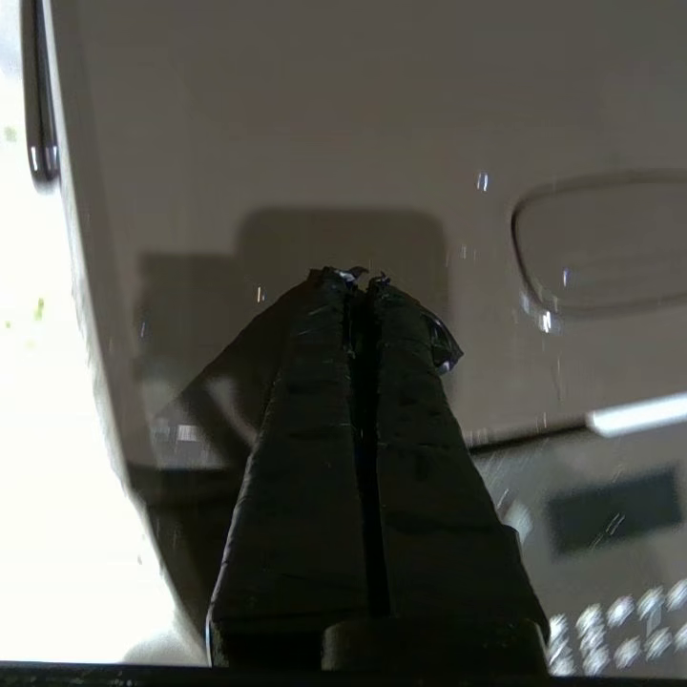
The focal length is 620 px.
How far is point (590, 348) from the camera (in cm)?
15.9
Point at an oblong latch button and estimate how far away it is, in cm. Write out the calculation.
Pixel: (623, 243)
Endpoints: (614, 173), (634, 310)
Span in the image = sqrt((634 - 614)^2 + (310 - 173)^2) = 138 px
Physical span ≈ 3.7 cm
Depth = focal length * physical span / span in the image = 620 * 3.7 / 138 = 16.6 cm
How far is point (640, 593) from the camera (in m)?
0.15
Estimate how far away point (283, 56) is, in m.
0.15
